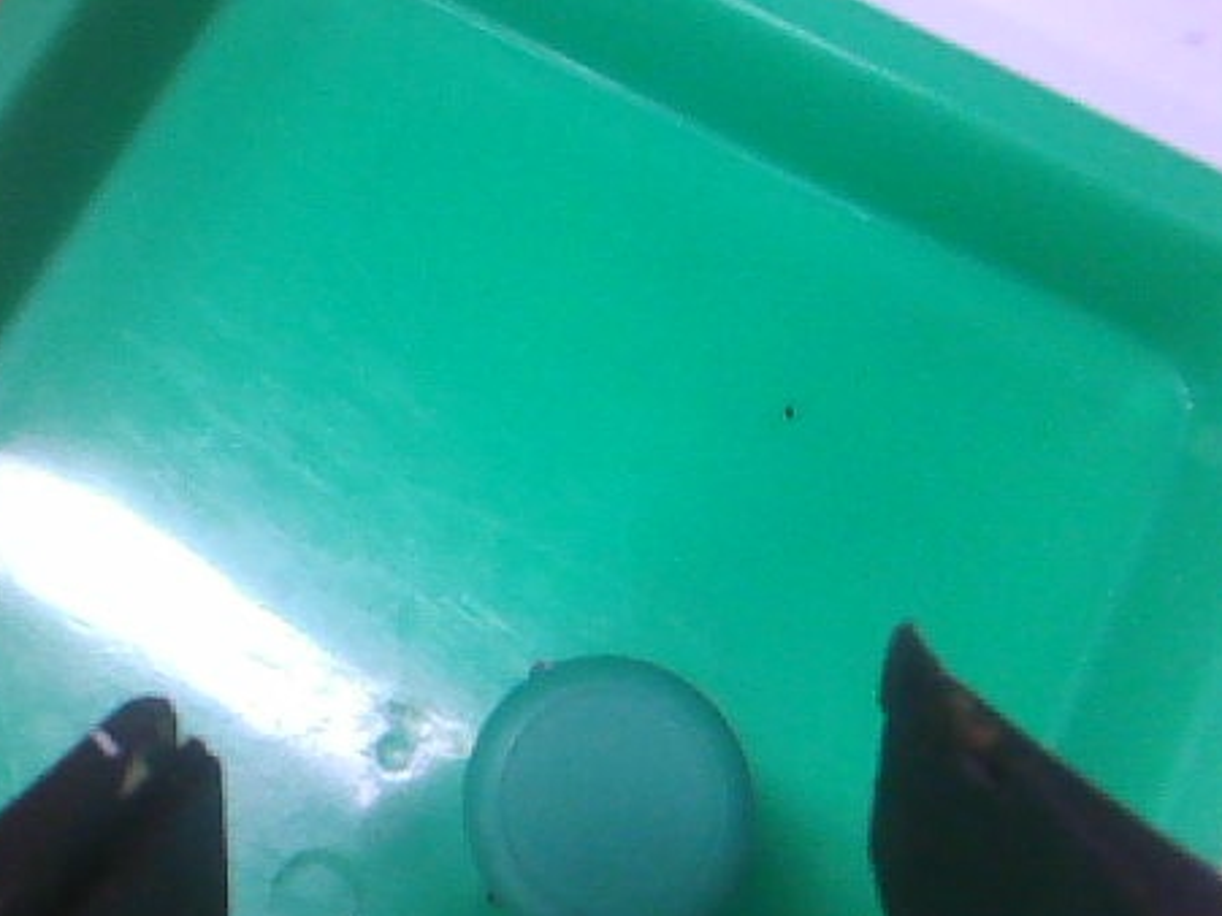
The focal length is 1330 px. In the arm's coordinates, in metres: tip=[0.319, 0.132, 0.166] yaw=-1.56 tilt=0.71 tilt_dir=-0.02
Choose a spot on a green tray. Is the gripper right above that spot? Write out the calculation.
Green tray: at (405, 277)
Where the gripper would land: (535, 829)
Error right in the image ≈ -0.024 m
Error up in the image ≈ 0.114 m
Image right, in the arm's axes = (cos(yaw), sin(yaw)) = (cos(-1.56), sin(-1.56)) = (0.011, -1.000)
Image up, in the arm's axes = (-sin(yaw), cos(yaw)) = (1.000, 0.011)
Move = error right * image right + error up * image up = -0.024 * (0.011, -1.000) + 0.114 * (1.000, 0.011) = (0.114, 0.025) m
Goal = tip + move = (0.319, 0.132) + (0.114, 0.025) = (0.433, 0.157) m
Length of the move = sqrt(0.114^2 + 0.025^2) = 0.117 m
Lined up (within 0.02 m)? 0.117 >= 0.02, so no
